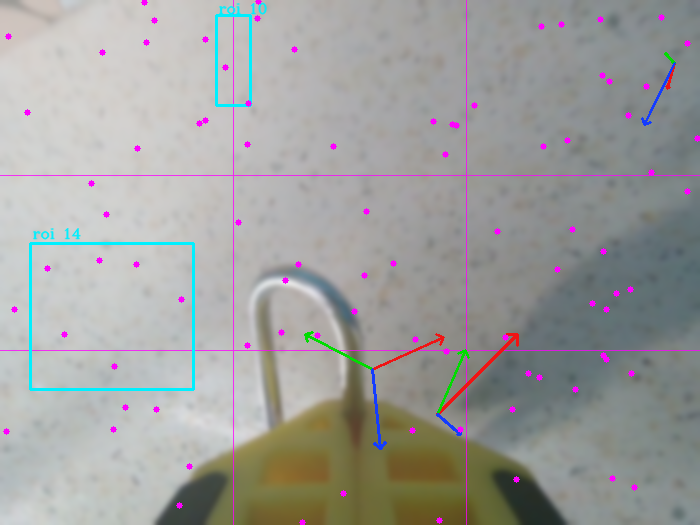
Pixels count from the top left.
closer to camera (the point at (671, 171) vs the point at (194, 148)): The point at (671, 171).
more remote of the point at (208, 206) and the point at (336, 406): The point at (208, 206).
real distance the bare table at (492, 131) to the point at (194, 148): 0.100 metres.
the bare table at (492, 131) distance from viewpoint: 0.131 metres.
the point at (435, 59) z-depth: 0.134 metres.
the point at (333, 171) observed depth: 0.140 metres.
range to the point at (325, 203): 0.141 metres.
